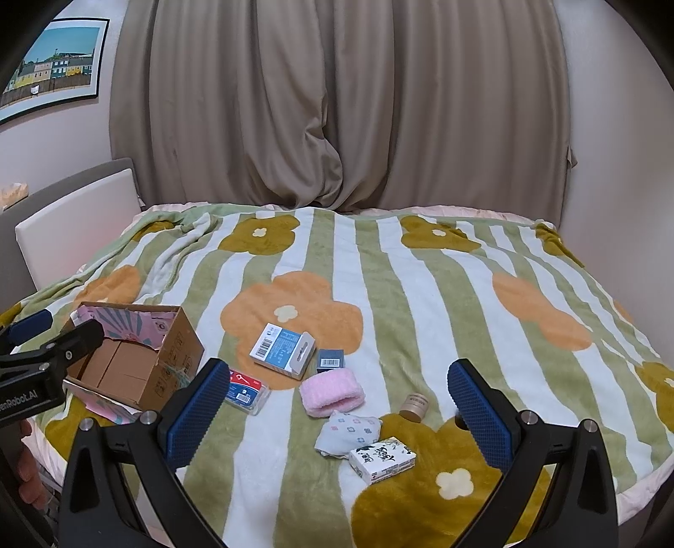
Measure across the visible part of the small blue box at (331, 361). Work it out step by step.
Actual size: about 4.0 cm
Opposite edges: (316, 361), (344, 361)
Apparent size = 344 - 316 = 28 px
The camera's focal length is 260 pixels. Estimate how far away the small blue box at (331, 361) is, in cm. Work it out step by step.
Depth = focal length * actual size / apparent size = 260 * 4.0 / 28 = 37.1 cm
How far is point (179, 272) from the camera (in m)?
0.60
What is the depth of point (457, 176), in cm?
93.6
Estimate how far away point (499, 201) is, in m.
0.94
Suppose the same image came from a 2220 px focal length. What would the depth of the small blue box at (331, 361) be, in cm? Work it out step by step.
Depth = focal length * actual size / apparent size = 2220 * 4.0 / 28 = 317.1 cm
